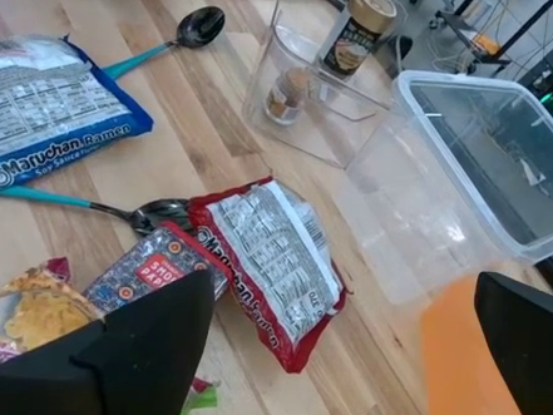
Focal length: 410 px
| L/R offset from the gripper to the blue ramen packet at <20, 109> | left: 21.5 centimeters |
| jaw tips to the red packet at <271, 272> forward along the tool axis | 16.7 centimeters |
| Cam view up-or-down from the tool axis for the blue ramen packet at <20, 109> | up |
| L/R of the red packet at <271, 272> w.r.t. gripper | left |
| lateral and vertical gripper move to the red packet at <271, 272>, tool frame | left: 3.8 centimeters, down: 8.5 centimeters |
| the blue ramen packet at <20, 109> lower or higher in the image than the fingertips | higher |
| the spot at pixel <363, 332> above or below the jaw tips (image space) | below |
